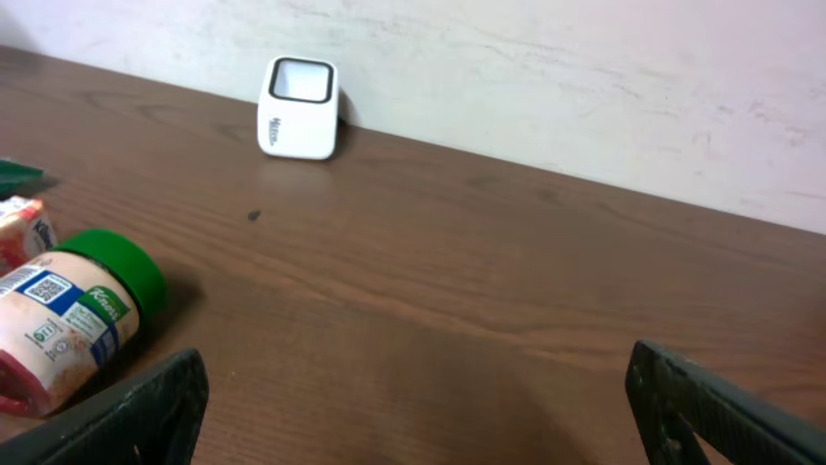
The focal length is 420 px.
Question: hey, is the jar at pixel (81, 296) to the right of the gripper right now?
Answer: No.

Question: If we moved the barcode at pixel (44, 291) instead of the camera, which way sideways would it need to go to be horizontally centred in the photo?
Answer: Right.

